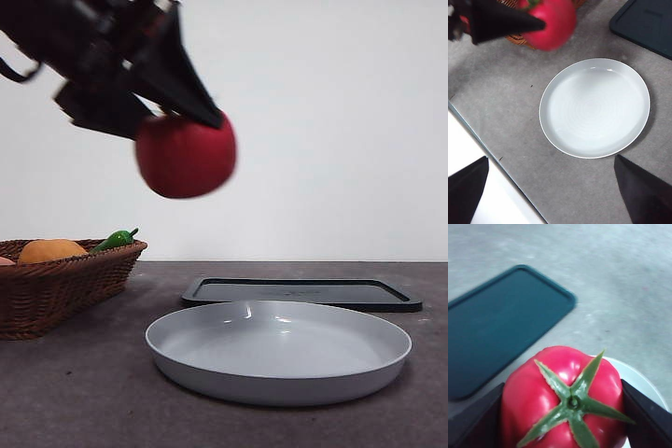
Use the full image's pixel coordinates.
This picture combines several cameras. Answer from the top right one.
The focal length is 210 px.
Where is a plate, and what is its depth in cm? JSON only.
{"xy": [594, 107], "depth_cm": 36.7}
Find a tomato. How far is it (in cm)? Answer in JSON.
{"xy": [550, 23], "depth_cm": 25.8}
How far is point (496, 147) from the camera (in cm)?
41.0
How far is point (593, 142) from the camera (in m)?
0.343
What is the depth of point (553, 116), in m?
0.386
